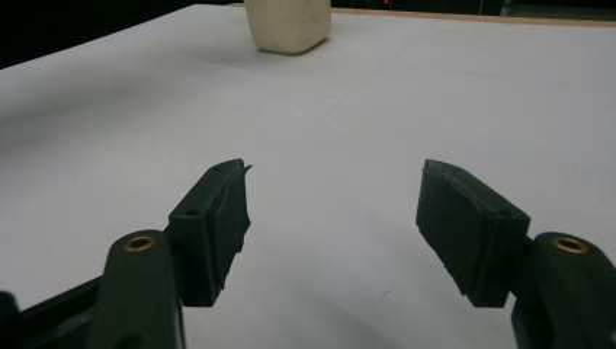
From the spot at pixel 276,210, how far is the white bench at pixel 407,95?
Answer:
~15.8 centimeters.
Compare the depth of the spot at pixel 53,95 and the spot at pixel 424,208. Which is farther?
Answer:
The spot at pixel 53,95.
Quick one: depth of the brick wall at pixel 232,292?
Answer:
I can't spot any brick wall.
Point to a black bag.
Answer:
I don't see any black bag in this image.
